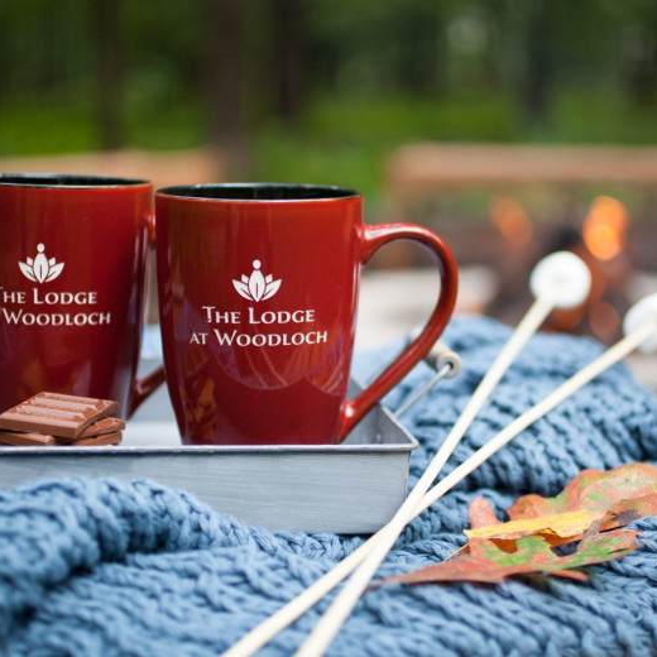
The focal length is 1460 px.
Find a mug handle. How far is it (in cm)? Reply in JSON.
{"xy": [430, 327], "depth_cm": 67.9}
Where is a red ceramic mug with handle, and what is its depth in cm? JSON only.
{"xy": [273, 310], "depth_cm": 62.4}
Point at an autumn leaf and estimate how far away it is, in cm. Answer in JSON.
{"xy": [562, 527], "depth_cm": 61.1}
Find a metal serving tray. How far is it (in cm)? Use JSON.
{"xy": [163, 459], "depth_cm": 60.6}
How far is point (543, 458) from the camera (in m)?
0.687
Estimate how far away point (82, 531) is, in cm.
55.3
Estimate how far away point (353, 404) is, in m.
0.679
